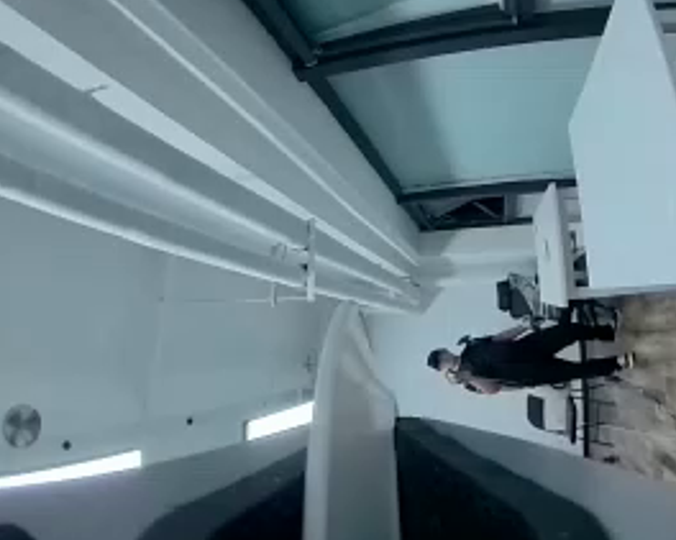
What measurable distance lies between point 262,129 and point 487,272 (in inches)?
123.44

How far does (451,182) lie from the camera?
8.944ft

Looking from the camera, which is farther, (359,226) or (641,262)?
(359,226)

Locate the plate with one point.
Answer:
[346, 513]

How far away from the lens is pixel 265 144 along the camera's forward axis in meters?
1.65

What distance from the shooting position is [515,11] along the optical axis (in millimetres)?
1049

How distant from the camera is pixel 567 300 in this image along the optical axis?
64.12 inches

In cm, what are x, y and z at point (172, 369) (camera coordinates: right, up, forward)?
(-115.5, -70.2, 261.5)

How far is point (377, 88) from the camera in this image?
1642 mm

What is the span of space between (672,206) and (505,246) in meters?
3.09

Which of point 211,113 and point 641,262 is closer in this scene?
point 641,262

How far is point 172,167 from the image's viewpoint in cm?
116.9

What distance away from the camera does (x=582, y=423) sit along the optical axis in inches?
126.54

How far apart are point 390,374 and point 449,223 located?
2.04 m

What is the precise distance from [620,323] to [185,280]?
3.32 m

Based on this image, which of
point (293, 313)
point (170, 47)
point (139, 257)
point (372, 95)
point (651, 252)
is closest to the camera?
point (651, 252)

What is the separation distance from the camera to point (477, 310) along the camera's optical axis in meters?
4.20

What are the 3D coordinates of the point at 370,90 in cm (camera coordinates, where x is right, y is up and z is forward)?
(13.7, 82.8, 166.7)
